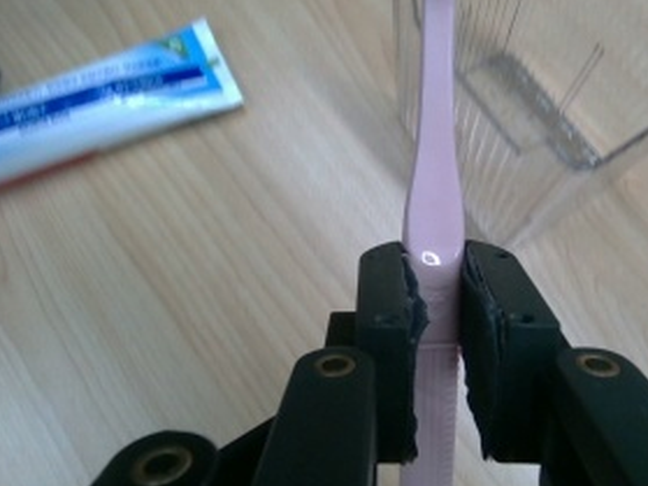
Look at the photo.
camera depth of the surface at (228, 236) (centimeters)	26.6
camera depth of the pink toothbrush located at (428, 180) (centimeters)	9.7
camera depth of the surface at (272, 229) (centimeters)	26.4
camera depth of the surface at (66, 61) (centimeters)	31.1
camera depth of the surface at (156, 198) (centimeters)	27.7
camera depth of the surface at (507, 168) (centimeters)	18.4
